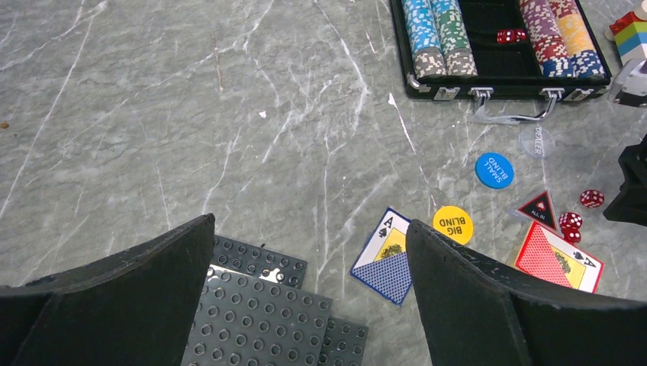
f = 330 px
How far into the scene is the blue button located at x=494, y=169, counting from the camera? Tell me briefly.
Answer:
About 42.8 cm.
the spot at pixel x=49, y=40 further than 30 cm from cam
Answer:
yes
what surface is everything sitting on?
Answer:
Grey marble-look surface with white veins
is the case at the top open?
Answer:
Yes, it's open.
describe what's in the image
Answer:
Two dark gripper fingers reach over a grey marbled surface with studded dark grey plates, playing cards, round blue and yellow blind discs, red dice and an open black case of poker chips.
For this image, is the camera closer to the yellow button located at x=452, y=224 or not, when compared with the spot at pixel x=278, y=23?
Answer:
yes
